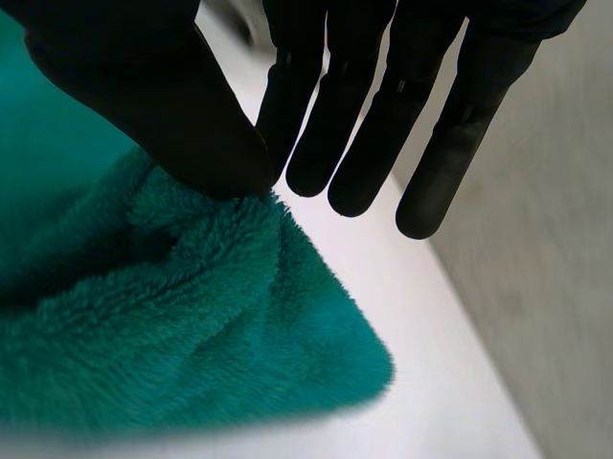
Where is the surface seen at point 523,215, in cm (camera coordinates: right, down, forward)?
(33.4, -1.6, 56.8)

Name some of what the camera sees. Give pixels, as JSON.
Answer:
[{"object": "green towel", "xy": [173, 326]}]

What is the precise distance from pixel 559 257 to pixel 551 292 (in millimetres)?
51

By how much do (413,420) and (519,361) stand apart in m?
0.330

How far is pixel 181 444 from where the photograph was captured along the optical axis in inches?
6.52

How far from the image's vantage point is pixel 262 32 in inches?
17.27

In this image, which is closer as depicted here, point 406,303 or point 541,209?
point 406,303

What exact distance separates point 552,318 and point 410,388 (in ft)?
1.061

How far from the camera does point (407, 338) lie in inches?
15.28

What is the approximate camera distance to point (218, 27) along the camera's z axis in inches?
17.17

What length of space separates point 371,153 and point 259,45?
0.386 m

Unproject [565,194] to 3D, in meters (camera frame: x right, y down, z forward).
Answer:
(0.378, -0.046, 0.538)

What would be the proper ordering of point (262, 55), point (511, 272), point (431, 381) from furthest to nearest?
point (511, 272) > point (262, 55) > point (431, 381)

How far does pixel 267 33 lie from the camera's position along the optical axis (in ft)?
1.466

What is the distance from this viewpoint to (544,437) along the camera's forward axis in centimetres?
52.7

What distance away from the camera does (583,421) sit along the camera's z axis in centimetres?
50.3

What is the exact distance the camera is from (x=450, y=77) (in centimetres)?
65.2

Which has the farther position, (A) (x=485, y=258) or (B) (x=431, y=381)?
(A) (x=485, y=258)
